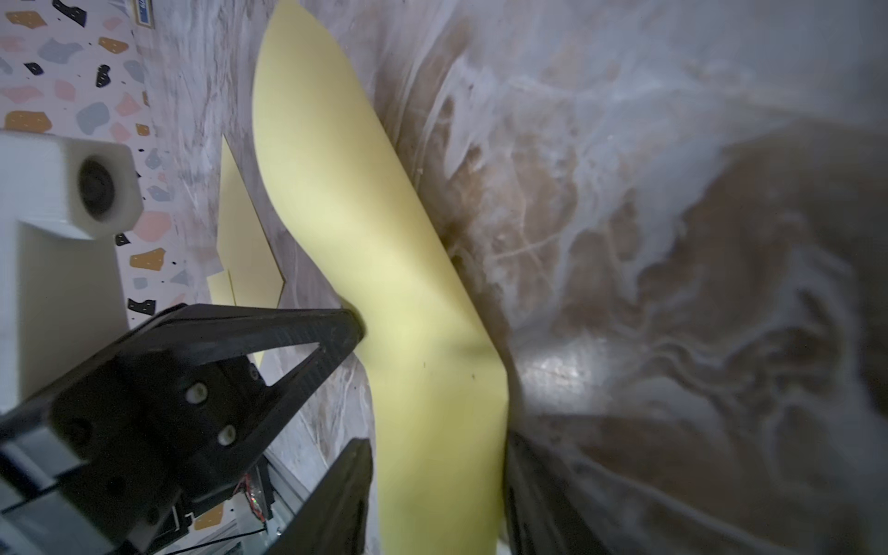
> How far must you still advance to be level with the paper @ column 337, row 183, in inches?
1.4
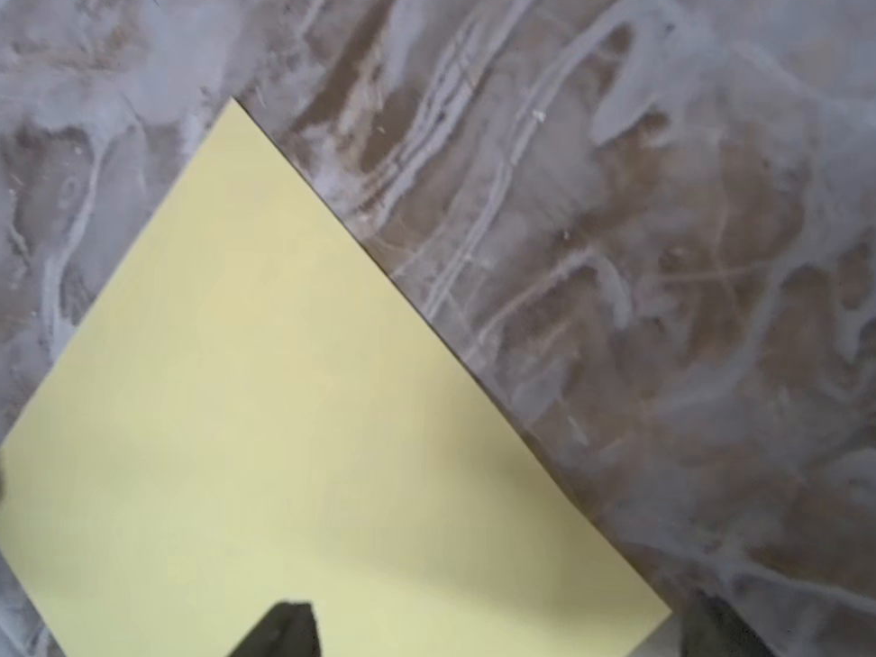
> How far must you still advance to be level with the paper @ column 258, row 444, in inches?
2.1
